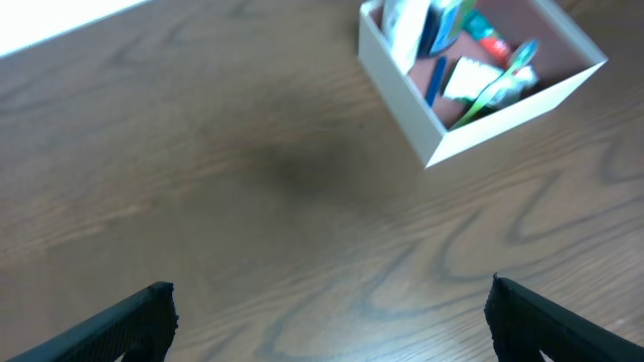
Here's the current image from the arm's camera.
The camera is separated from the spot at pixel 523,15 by 15.5 inches.
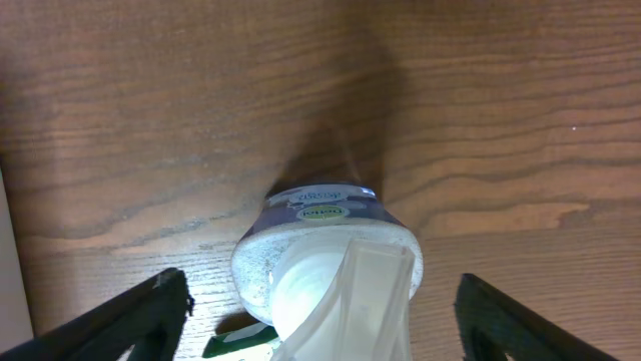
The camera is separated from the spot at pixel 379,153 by 8.8 inches.
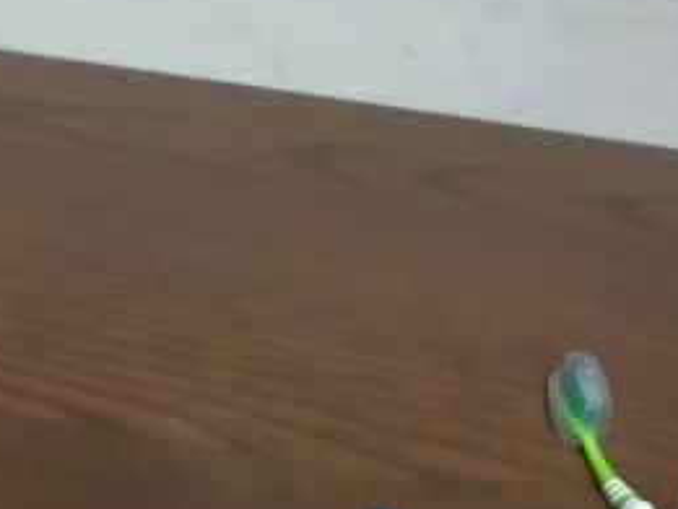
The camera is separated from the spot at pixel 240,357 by 14.6 inches.
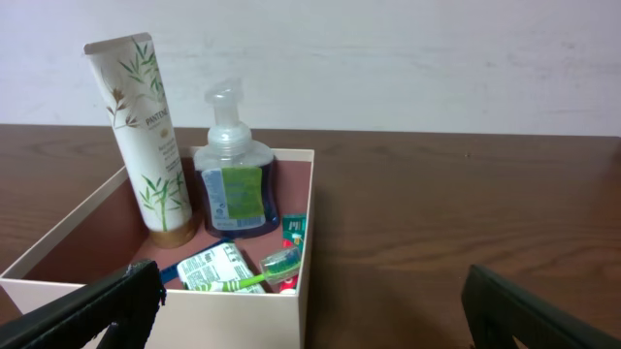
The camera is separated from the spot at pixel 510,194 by 16.8 inches.
